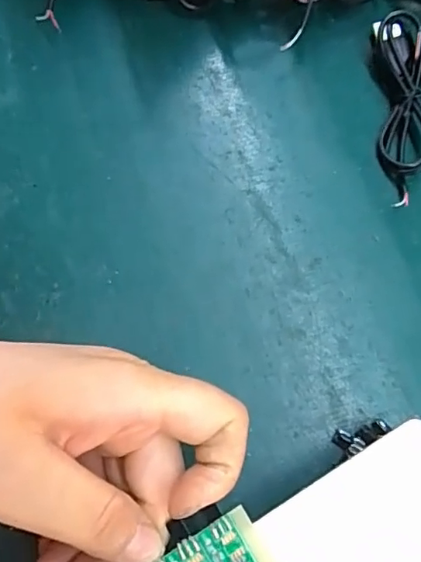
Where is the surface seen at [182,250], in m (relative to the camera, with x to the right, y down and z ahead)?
(-0.012, -0.014, 0.236)

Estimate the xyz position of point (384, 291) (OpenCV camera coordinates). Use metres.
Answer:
(0.076, 0.005, 0.231)

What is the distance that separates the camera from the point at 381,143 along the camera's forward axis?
252 millimetres

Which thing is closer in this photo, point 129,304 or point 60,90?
point 129,304

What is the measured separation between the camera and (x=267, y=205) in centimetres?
24.4

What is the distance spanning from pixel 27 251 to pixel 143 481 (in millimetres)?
116

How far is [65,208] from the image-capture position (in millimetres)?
241

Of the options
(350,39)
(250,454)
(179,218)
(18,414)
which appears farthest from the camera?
(350,39)

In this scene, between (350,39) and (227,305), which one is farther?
(350,39)

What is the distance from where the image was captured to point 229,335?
227 millimetres

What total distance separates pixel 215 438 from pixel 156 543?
37mm

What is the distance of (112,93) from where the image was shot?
263 mm

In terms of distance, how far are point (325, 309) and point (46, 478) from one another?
0.132m

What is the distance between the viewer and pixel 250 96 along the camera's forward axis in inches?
10.24

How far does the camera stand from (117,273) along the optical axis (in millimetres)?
233

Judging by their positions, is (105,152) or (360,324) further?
(105,152)

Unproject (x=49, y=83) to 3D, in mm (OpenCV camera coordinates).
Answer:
(-78, -96, 261)

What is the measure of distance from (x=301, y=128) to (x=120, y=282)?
0.113 meters

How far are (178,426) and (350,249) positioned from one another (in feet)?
0.388

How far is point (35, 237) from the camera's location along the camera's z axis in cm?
23.8

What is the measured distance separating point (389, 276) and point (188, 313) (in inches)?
3.56

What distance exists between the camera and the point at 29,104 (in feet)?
0.844

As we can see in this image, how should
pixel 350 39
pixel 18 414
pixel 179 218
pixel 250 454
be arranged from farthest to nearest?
pixel 350 39 → pixel 179 218 → pixel 250 454 → pixel 18 414
